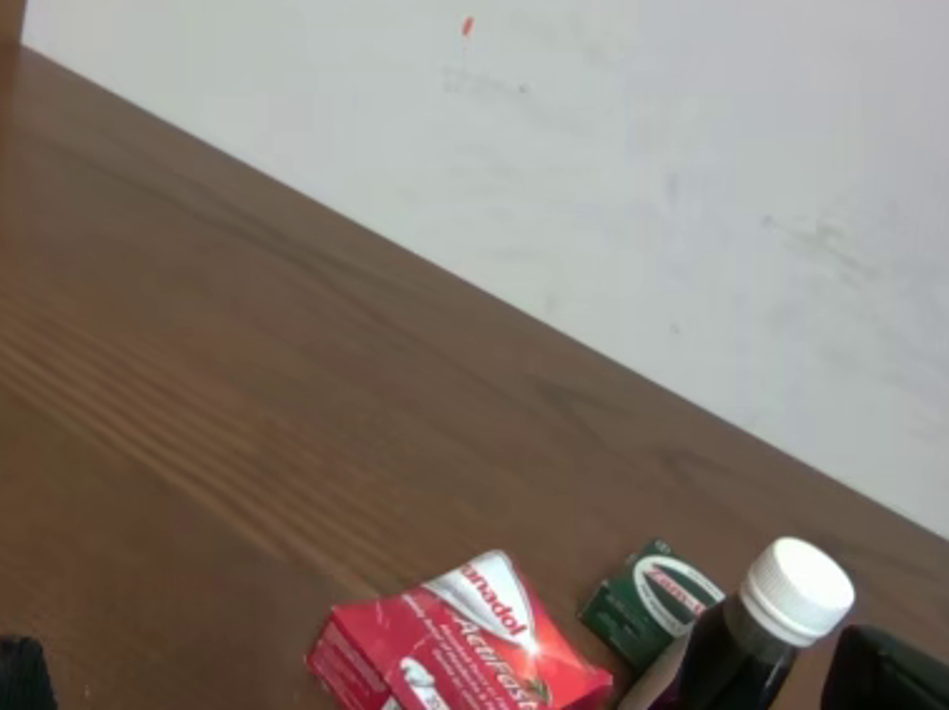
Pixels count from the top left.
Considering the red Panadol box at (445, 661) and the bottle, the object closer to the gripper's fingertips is the red Panadol box.
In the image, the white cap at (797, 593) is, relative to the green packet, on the right.
